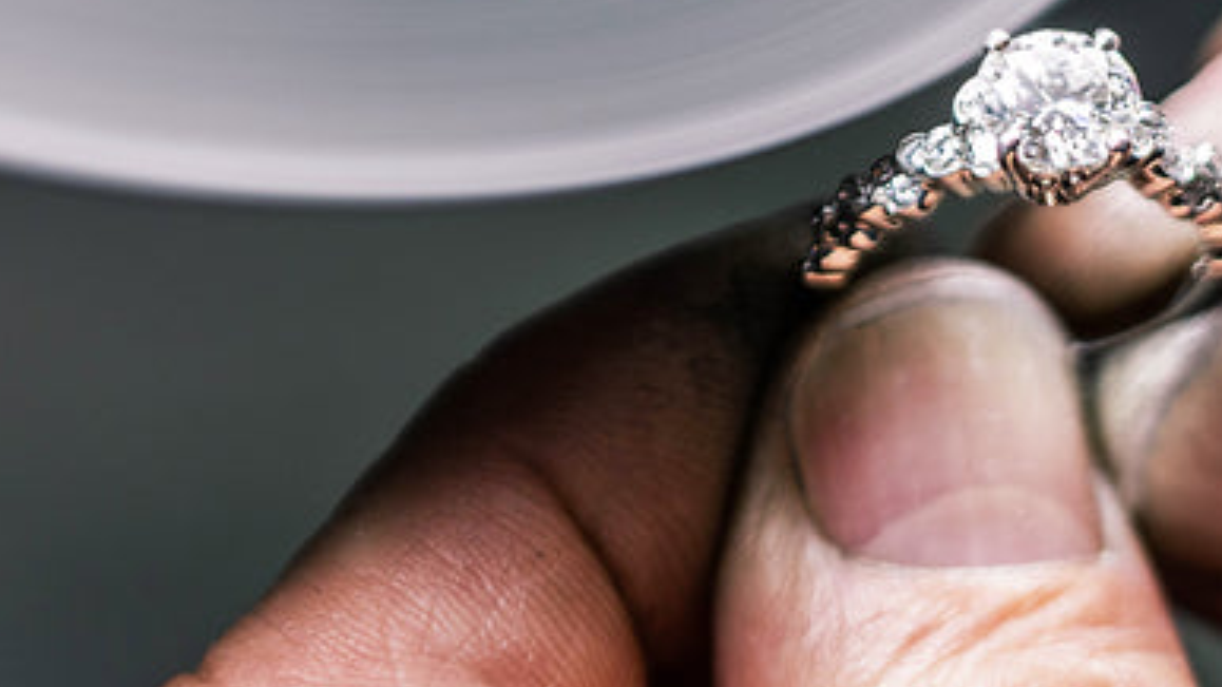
The surface at x=4, y=409 or the diamond ring at x=1039, y=156: which one is nearer the camera?
(a) the surface at x=4, y=409
(b) the diamond ring at x=1039, y=156
-> b
How far away does the surface at x=1106, y=305 sit from the point where this was shot?
(a) 0.692 metres
(b) 0.336 metres
(c) 1.425 metres
(d) 0.163 metres
-> d
Is distance camera to the metal ring shank at x=929, y=191 smaller than 0.2 metres?
(a) Yes
(b) No
-> a
how far is it the metal ring shank at x=929, y=191 to the diamond ring at x=1039, y=156
-> 0.006 metres
If I'm looking through this camera, how far away is the surface at x=761, y=337?
(a) 0.047 metres
(b) 0.087 metres
(c) 0.161 metres
(d) 0.025 metres
-> c
